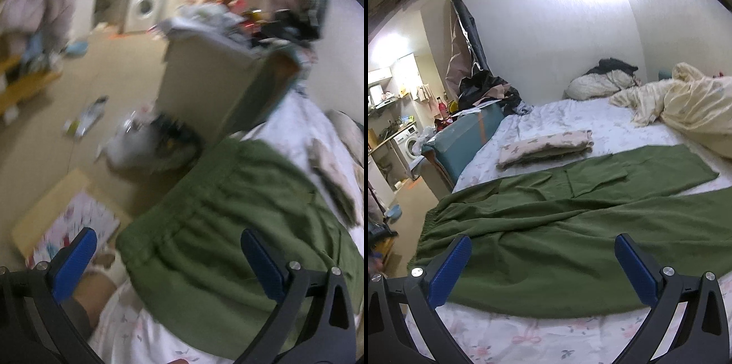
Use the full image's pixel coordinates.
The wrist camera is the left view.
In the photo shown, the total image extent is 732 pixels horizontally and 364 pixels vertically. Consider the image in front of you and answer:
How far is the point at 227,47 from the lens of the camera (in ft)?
1.362

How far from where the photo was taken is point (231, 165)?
25.3 centimetres

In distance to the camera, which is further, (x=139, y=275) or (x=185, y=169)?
(x=185, y=169)

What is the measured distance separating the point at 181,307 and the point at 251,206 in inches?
6.07

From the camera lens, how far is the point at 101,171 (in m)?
0.678

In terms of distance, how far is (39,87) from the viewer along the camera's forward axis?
616 mm

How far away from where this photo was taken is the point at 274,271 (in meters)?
0.068

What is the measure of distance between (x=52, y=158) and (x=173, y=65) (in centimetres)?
67.2

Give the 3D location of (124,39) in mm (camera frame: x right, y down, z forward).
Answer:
(-672, -1797, 1523)

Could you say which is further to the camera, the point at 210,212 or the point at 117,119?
the point at 117,119

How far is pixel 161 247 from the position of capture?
18.7cm

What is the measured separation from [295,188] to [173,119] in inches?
21.29

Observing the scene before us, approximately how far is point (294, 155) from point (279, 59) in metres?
0.235

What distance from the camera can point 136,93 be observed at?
1.003 meters

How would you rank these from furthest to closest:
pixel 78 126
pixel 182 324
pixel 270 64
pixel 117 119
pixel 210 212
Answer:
1. pixel 117 119
2. pixel 78 126
3. pixel 270 64
4. pixel 210 212
5. pixel 182 324

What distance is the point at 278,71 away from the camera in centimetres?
25.0

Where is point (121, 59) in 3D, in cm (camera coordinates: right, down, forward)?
(-53.2, -113.0, 121.5)
